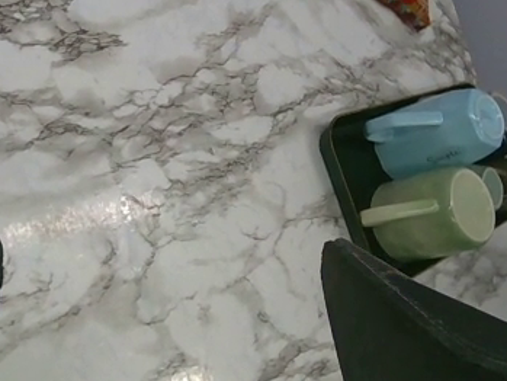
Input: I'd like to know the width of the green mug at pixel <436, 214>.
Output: The green mug at pixel <436, 214> has a width of 8.3 cm.
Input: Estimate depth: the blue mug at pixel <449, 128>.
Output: The scene depth at the blue mug at pixel <449, 128> is 55.6 cm.
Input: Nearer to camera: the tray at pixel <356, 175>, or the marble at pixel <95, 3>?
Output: Comparing the tray at pixel <356, 175> with the marble at pixel <95, 3>, the nearer to the camera is the marble.
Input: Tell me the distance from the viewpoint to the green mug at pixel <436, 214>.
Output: From where the picture was taken, the green mug at pixel <436, 214> is about 52.7 cm away.
